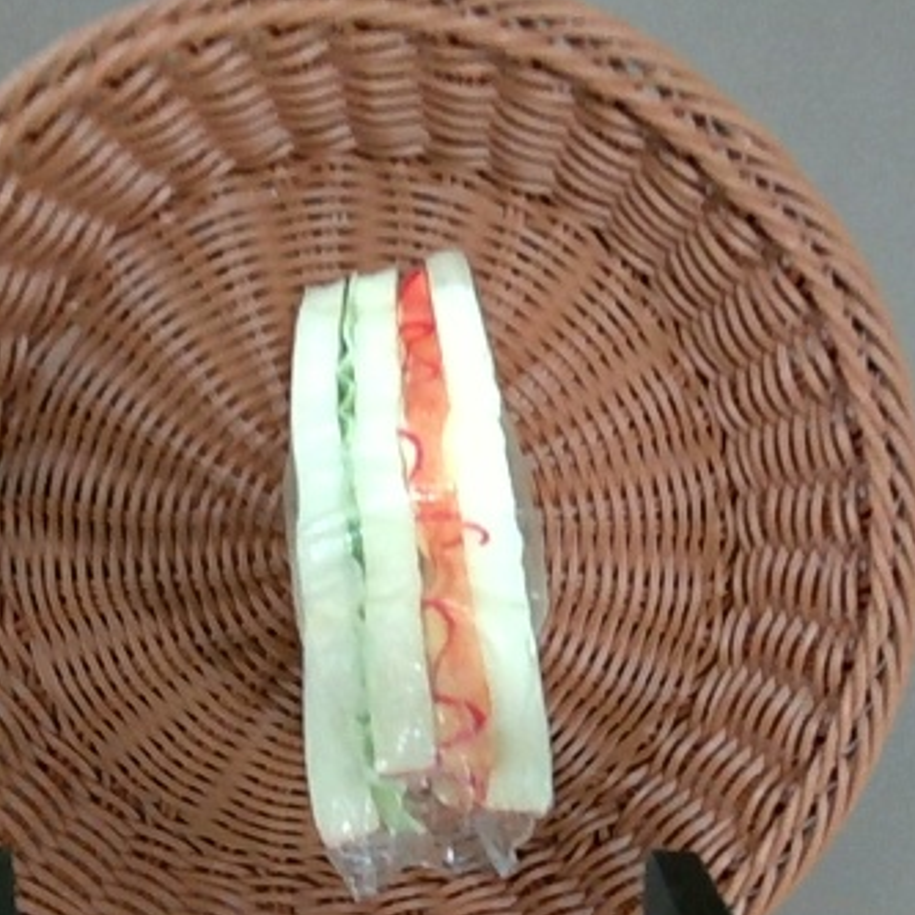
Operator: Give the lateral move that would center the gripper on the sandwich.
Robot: right by 1.2cm
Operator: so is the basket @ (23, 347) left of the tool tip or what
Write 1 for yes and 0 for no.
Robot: 1
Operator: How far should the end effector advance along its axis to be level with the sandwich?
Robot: 6.8cm
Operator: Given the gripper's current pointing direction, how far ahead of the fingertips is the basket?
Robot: 15.5cm
